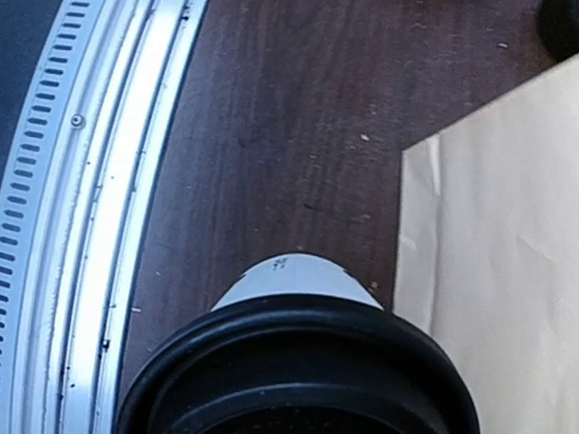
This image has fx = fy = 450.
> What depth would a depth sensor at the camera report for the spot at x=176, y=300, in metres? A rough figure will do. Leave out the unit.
0.33
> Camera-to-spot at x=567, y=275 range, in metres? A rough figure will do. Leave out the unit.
0.17
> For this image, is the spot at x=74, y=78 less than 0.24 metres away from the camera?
nope
